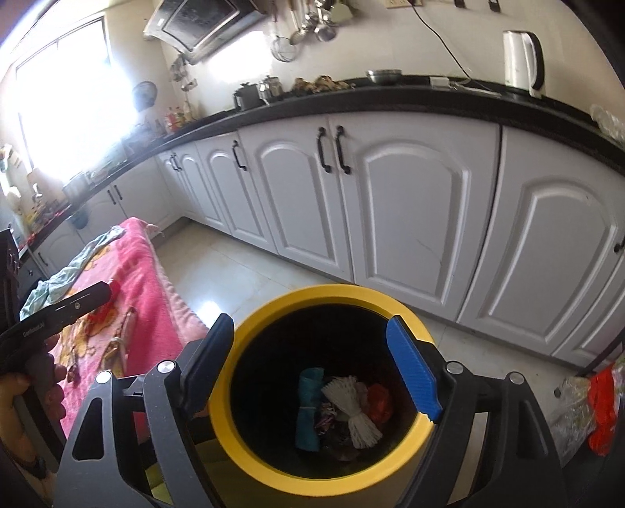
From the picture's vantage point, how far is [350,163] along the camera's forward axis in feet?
1.837

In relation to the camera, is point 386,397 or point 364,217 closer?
point 386,397

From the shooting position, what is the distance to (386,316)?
0.961ft

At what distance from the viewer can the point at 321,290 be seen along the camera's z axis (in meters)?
0.337

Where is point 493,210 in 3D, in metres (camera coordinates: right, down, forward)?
(0.383, -0.098, 0.386)

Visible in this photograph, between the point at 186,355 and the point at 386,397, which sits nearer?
the point at 186,355

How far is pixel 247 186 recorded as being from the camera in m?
0.921

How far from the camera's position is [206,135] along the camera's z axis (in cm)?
85.1

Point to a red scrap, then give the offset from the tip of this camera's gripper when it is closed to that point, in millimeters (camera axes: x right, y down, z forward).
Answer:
(378, 401), offset (118, 217, 223)

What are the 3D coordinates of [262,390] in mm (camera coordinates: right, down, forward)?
(-75, 210, 331)

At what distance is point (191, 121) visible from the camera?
1665mm

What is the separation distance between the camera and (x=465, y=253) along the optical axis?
49.4 centimetres

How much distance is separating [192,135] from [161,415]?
1179mm

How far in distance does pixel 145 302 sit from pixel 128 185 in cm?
165.0

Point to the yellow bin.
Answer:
(328, 476)

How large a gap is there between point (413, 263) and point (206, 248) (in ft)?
4.315

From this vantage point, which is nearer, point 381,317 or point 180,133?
point 381,317

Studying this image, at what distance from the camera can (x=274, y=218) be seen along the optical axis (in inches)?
36.99

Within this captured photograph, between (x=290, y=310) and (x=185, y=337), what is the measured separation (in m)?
0.151
